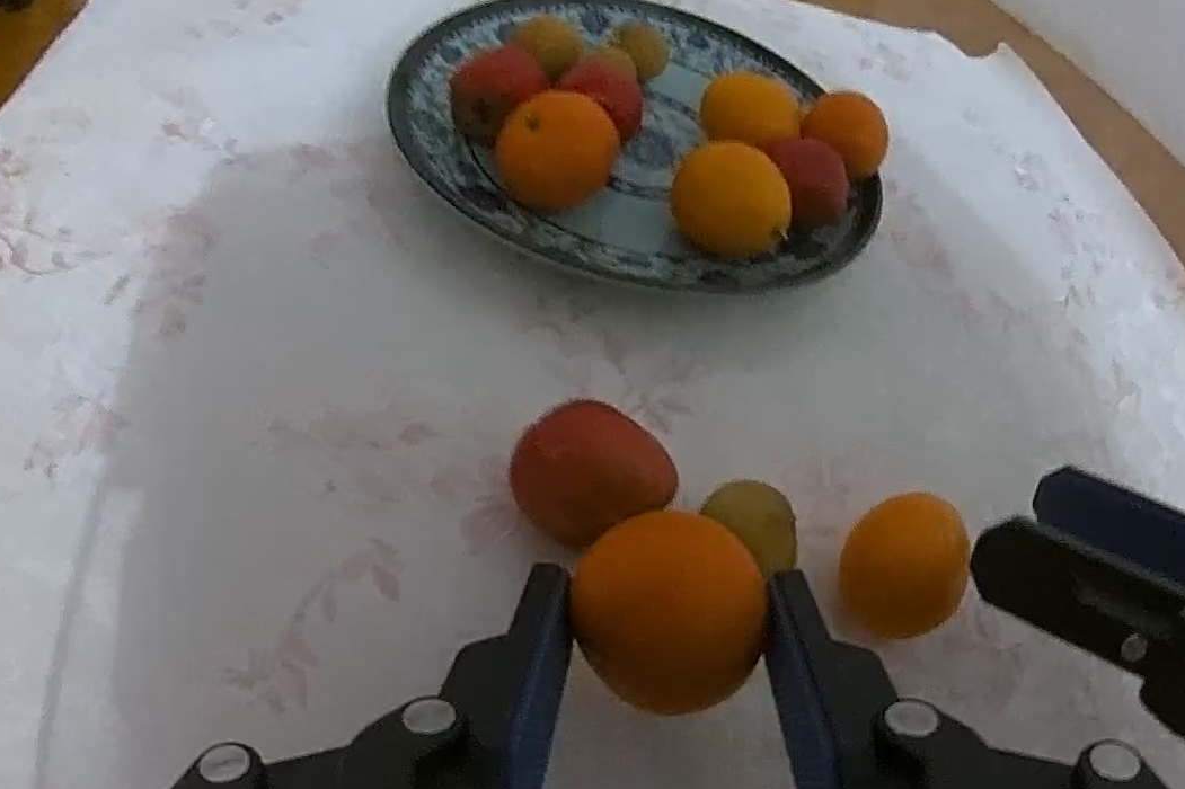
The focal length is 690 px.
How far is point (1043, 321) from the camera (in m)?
0.25
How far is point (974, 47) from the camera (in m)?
0.45
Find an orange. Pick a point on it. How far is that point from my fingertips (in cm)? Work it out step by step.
Where the fingertips would meet: pixel (660, 587), depth ≈ 13.1 cm
Orange: pixel (668, 596), depth ≈ 10.3 cm
Forward = object depth - fingertip depth = 10.3 - 13.1 = -2.8 cm
Right of the fingertips ≈ 0.1 cm
Down from the fingertips ≈ -0.6 cm
Total distance = √(forward² + right² + down²) = √((-2.8)² + 0.1² + (-0.6)²) = 2.9 cm
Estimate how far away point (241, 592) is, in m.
0.12
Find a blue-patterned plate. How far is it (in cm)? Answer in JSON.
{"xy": [624, 236], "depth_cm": 20.2}
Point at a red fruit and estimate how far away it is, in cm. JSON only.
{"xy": [493, 82], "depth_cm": 18.9}
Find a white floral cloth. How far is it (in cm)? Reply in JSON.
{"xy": [192, 404], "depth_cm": 14.1}
